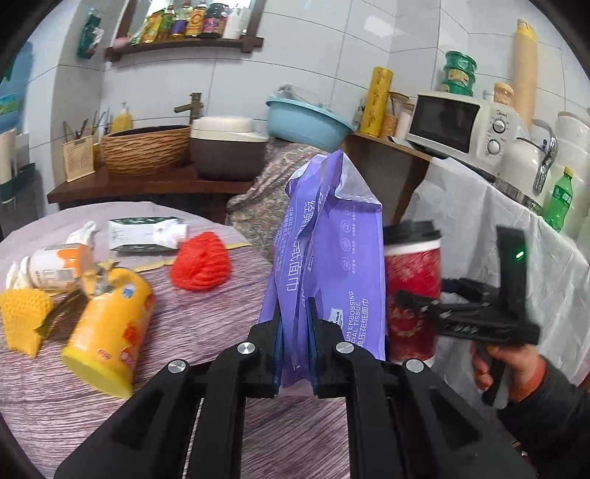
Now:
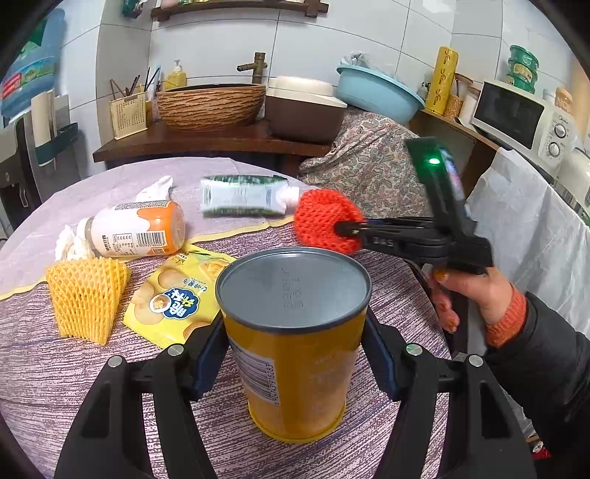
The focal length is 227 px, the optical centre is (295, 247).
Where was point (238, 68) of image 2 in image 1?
[175, 110]
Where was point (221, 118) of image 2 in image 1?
[153, 162]
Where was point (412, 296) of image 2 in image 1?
hidden
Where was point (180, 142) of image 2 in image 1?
[117, 186]
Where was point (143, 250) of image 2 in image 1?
[62, 284]
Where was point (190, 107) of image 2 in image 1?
[126, 152]
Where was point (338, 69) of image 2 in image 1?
[267, 103]
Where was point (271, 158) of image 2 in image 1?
[198, 198]
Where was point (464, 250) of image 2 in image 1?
moved
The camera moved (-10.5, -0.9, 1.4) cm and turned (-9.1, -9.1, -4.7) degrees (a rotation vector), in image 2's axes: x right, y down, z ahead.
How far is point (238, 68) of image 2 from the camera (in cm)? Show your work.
Same point in image 1: (175, 110)
Lens distortion: too large to triangulate
Depth: about 63.9 cm
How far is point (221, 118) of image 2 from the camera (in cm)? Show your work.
Same point in image 1: (153, 162)
Lens distortion: too large to triangulate
Depth: about 56.3 cm
